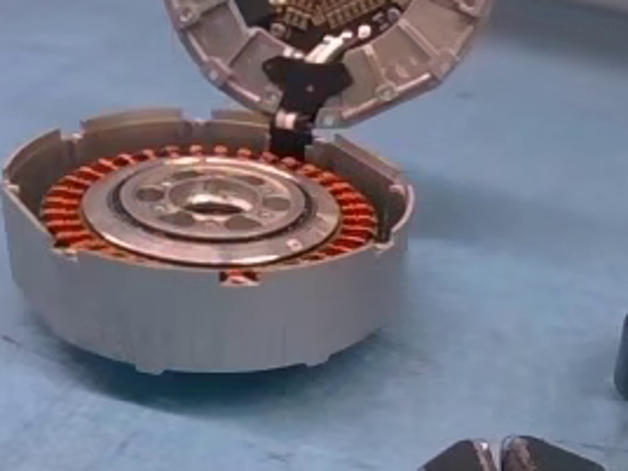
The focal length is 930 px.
- larger camera distance point column 50, row 193 or point column 50, row 36: point column 50, row 36
- dist point column 345, row 303 to point column 50, row 36: 256 millimetres
- point column 174, row 247 camera range: 204 millimetres
